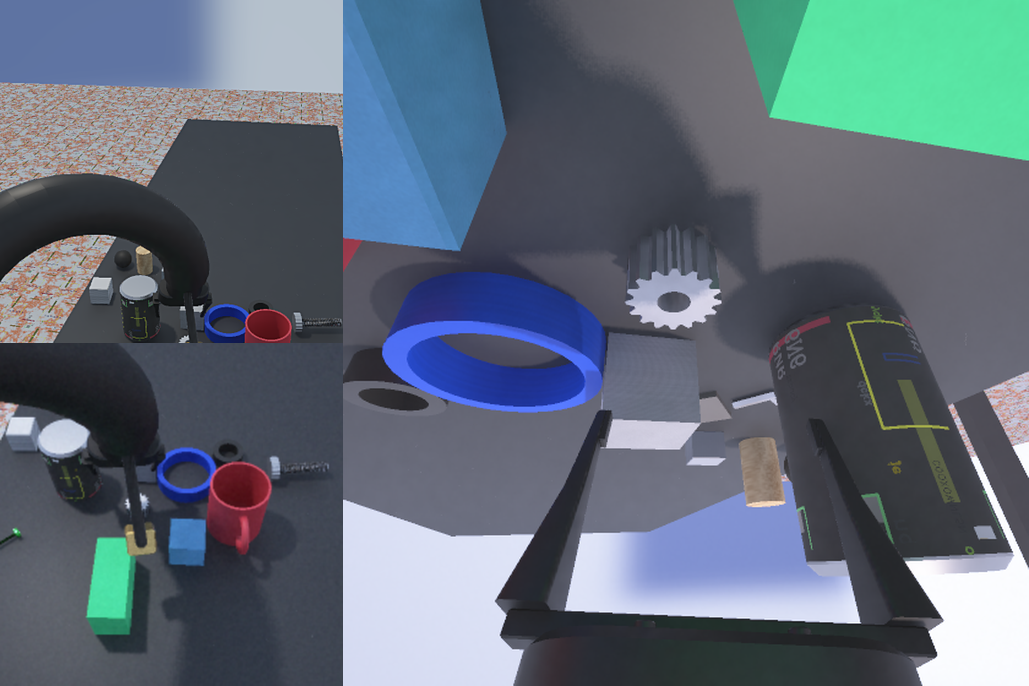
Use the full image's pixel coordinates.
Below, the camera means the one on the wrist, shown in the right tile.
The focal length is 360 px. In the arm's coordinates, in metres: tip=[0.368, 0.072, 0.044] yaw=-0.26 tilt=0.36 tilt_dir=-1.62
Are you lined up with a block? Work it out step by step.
Block: pixel (651, 391)
Going straight down, the gripper lands at: (701, 312)
Gap right in the image ≈ -0.025 m
Gap up in the image ≈ -0.020 m
Image right, in the arm's axes = (cos(yaw), sin(yaw)) = (cos(-0.26), sin(-0.26)) = (0.966, -0.257)
Image up, in the arm's axes = (-sin(yaw), cos(yaw)) = (0.257, 0.966)
Move = gap right × image right + gap up × image up = -0.025 × (0.966, -0.257) + (-0.020) × (0.257, 0.966) = (-0.029, -0.013) m
New position = tip + move = (0.368, 0.072) + (-0.029, -0.013) = (0.339, 0.059) m
Length of the move = √((-0.029)² + (-0.013)²) = 0.032 m
Lined up (within 0.02 m)? 0.032 ≥ 0.02, so no
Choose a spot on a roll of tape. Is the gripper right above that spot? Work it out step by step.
Roll of tape: pixel (496, 315)
Going straight down, the gripper lands at: (701, 312)
Gap right in the image ≈ -0.080 m
Gap up in the image ≈ 0.029 m
Image right, in the arm's axes = (cos(yaw), sin(yaw)) = (cos(-0.26), sin(-0.26)) = (0.966, -0.257)
Image up, in the arm's axes = (-sin(yaw), cos(yaw)) = (0.257, 0.966)
Move = gap right × image right + gap up × image up = -0.080 × (0.966, -0.257) + 0.029 × (0.257, 0.966) = (-0.070, 0.049) m
New position = tip + move = (0.368, 0.072) + (-0.070, 0.049) = (0.298, 0.121) m
Length of the move = √((-0.070)² + 0.049²) = 0.085 m
Lined up (within 0.02 m)? 0.085 ≥ 0.02, so no
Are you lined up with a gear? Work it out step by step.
Gear: pixel (673, 272)
Going straight down, the gripper lands at: (701, 312)
Gap right in the image ≈ -0.013 m
Gap up in the image ≈ 0.051 m
Image right, in the arm's axes = (cos(yaw), sin(yaw)) = (cos(-0.26), sin(-0.26)) = (0.966, -0.257)
Image up, in the arm's axes = (-sin(yaw), cos(yaw)) = (0.257, 0.966)
Move = gap right × image right + gap up × image up = -0.013 × (0.966, -0.257) + 0.051 × (0.257, 0.966) = (0.001, 0.053) m
New position = tip + move = (0.368, 0.072) + (0.001, 0.053) = (0.369, 0.125) m
Length of the move = √(0.001² + 0.053²) = 0.053 m
Lined up (within 0.02 m)? 0.053 ≥ 0.02, so no
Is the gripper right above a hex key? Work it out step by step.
Hex key: pixel (755, 398)
Going straight down, the gripper lands at: (701, 312)
Gap right in the image ≈ 0.044 m
Gap up in the image ≈ -0.100 m
Image right, in the arm's axes = (cos(yaw), sin(yaw)) = (cos(-0.26), sin(-0.26)) = (0.966, -0.257)
Image up, in the arm's axes = (-sin(yaw), cos(yaw)) = (0.257, 0.966)
Move = gap right × image right + gap up × image up = 0.044 × (0.966, -0.257) + (-0.100) × (0.257, 0.966) = (0.017, -0.108) m
New position = tip + move = (0.368, 0.072) + (0.017, -0.108) = (0.385, -0.036) m
Length of the move = √(0.017² + (-0.108)²) = 0.109 m
Lined up (within 0.02 m)? 0.109 ≥ 0.02, so no
